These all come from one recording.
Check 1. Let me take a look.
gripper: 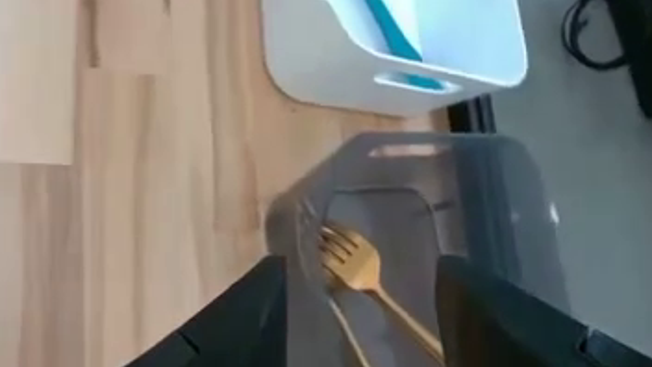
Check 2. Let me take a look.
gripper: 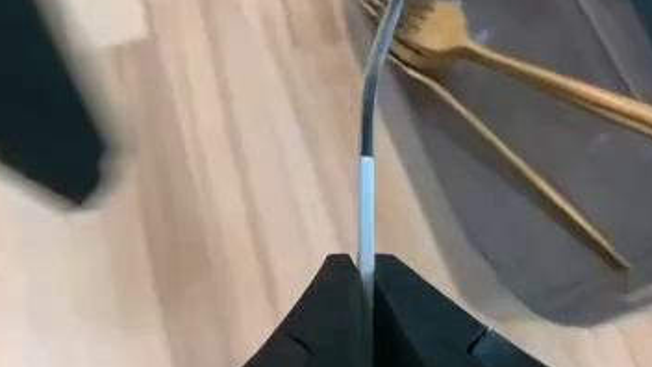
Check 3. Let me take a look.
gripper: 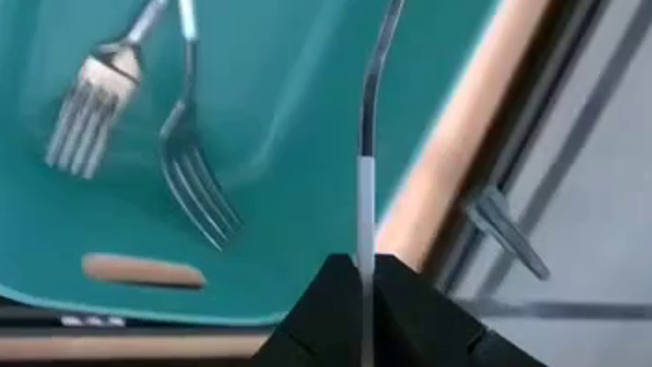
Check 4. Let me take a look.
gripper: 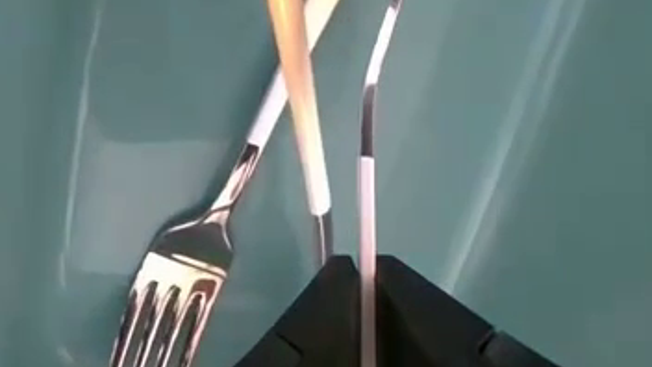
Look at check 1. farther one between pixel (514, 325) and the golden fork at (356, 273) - the golden fork at (356, 273)
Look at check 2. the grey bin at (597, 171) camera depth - 11.3 inches
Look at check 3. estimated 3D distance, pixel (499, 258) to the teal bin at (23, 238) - 10.5 inches
